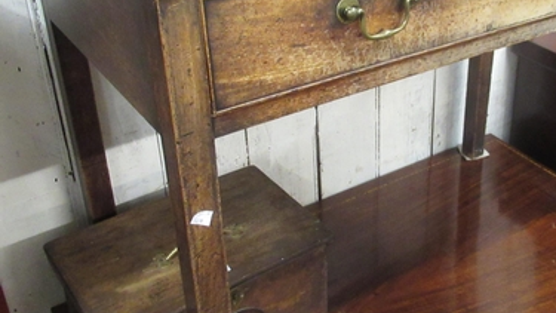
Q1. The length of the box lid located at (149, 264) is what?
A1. 0.34 m

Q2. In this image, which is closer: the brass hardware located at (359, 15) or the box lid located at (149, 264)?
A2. The brass hardware

